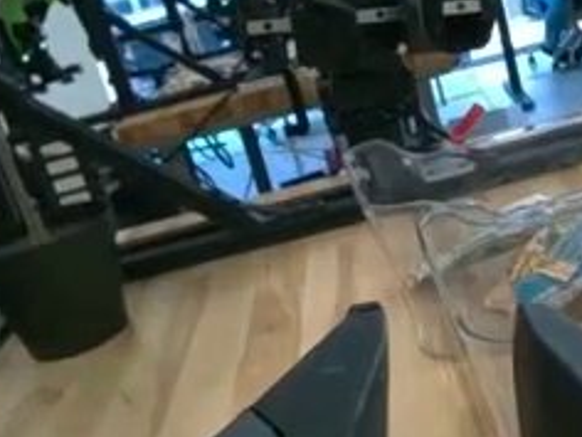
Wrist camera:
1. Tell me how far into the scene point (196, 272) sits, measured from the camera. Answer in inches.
Roughly 30.1 inches from the viewpoint.
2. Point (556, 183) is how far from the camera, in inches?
It's 28.8 inches away.
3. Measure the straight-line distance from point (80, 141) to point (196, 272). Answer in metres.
I get 0.160 metres.
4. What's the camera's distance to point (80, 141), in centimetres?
Roughly 76.5 centimetres from the viewpoint.
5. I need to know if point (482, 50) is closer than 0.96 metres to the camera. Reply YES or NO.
YES
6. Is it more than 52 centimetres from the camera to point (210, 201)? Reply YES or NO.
YES
